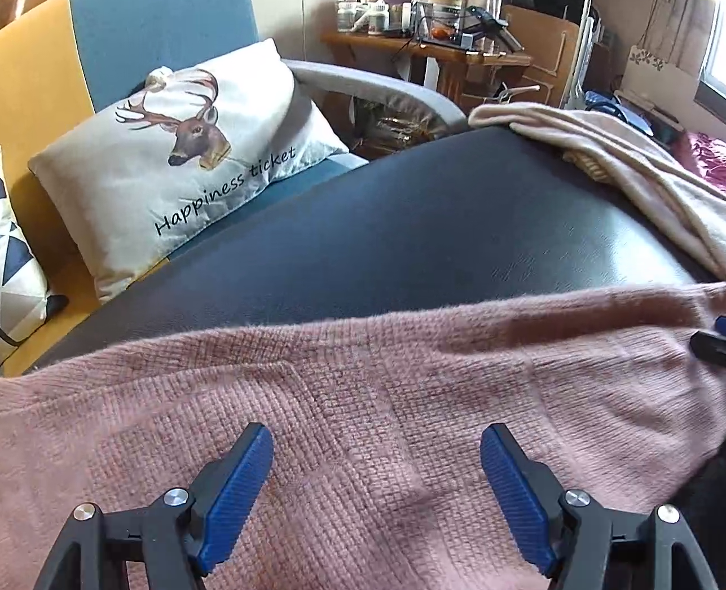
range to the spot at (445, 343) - 14.4 cm.
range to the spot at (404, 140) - 101.3 cm.
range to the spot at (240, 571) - 8.3 cm.
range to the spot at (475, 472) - 11.0 cm.
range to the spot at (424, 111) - 45.7 cm.
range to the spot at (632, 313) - 15.5 cm.
